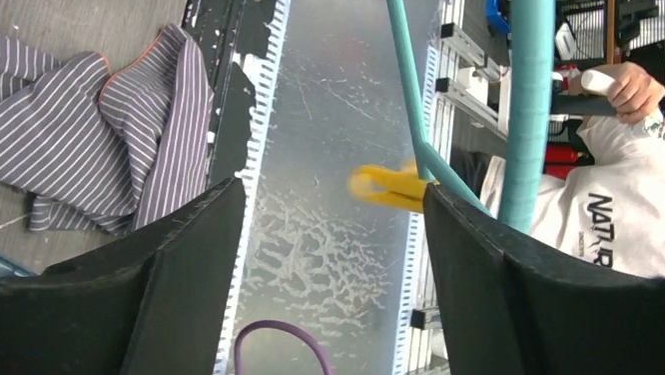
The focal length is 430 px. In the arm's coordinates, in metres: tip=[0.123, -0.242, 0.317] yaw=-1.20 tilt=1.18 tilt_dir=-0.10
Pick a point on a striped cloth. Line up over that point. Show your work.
Striped cloth: pixel (87, 136)
Where the gripper would land: (74, 185)
Gap right in the image ≈ 0.008 m
Gap up in the image ≈ 0.039 m
Image right, in the arm's axes = (cos(yaw), sin(yaw)) = (cos(-1.20), sin(-1.20)) = (0.362, -0.932)
Image up, in the arm's axes = (-sin(yaw), cos(yaw)) = (0.932, 0.362)
Move = gap right × image right + gap up × image up = 0.008 × (0.362, -0.932) + 0.039 × (0.932, 0.362) = (0.039, 0.007) m
Target = tip + move = (0.123, -0.242) + (0.039, 0.007) = (0.162, -0.235) m
Distance to move = √(0.039² + 0.007²) = 0.040 m
Lined up already (within 0.02 m)? 0.040 ≥ 0.02, so no
